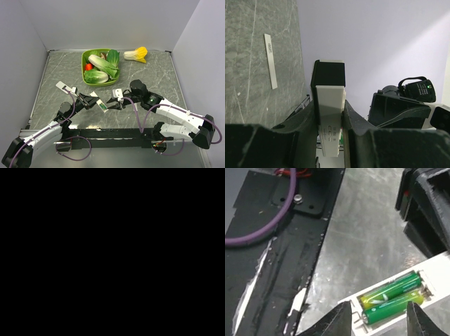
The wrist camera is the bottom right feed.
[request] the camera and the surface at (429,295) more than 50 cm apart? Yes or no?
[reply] No.
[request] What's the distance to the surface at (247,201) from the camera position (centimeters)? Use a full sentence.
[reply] In camera coordinates, the surface at (247,201) has a depth of 44.3 cm.
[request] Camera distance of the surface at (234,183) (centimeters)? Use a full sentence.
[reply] The camera is separated from the surface at (234,183) by 45.6 cm.
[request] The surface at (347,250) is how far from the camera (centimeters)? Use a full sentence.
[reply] The range from the camera to the surface at (347,250) is 42.1 cm.
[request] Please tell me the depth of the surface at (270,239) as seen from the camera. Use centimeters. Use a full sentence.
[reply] From the viewpoint of this photo, the surface at (270,239) is 41.9 cm away.
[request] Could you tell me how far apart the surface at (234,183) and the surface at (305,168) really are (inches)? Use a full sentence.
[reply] The 3D distance between the surface at (234,183) and the surface at (305,168) comes to 3.9 in.
